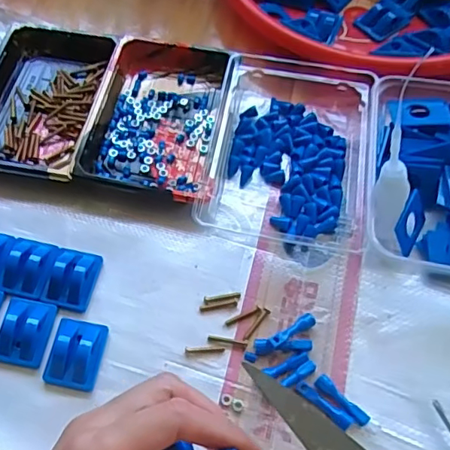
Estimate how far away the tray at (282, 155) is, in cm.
42.0
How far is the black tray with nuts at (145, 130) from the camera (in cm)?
44.2
